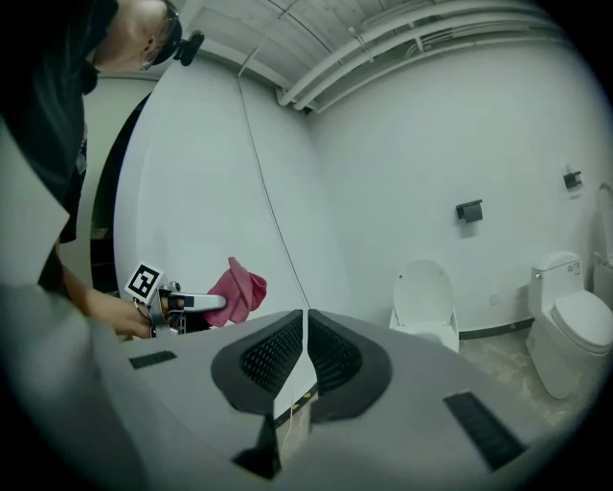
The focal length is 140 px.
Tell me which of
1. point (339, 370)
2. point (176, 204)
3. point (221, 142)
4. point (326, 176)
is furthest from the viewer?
point (326, 176)

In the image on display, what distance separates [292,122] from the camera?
1.250 m

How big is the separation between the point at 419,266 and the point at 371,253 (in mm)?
488

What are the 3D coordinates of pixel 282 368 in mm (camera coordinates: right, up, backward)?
(-16, -82, -78)

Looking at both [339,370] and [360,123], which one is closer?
[339,370]

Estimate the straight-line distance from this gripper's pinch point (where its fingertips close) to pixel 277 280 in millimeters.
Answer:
727

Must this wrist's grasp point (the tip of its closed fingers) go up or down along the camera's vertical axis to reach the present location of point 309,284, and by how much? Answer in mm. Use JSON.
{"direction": "down", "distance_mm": 223}

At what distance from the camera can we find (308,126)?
4.832 feet

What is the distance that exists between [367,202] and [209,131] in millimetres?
1254

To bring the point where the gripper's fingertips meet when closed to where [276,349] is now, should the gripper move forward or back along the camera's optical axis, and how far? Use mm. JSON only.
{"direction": "back", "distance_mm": 34}

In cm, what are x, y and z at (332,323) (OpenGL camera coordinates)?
(1.6, -4.9, -8.2)

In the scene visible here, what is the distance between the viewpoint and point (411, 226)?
0.939 metres

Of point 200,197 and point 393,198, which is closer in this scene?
point 200,197

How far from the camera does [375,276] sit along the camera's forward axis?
1.161 meters

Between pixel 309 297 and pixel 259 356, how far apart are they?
37.17 inches

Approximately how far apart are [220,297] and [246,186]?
28.32 inches

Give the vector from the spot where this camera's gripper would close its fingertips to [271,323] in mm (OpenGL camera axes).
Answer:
(-15, 3, 24)

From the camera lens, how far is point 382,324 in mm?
1126

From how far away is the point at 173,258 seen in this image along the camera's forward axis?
1.487 feet

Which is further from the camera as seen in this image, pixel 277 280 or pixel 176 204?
pixel 277 280

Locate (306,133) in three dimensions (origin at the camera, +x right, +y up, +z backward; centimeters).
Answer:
(-0.7, 122.9, -137.7)

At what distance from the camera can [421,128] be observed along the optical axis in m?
0.749

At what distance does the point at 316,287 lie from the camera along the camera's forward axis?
102.1cm

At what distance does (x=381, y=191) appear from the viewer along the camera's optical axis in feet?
3.485

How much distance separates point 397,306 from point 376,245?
528 mm

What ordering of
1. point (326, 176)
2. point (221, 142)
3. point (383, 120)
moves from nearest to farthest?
point (221, 142), point (383, 120), point (326, 176)

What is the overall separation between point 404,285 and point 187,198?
1.229m
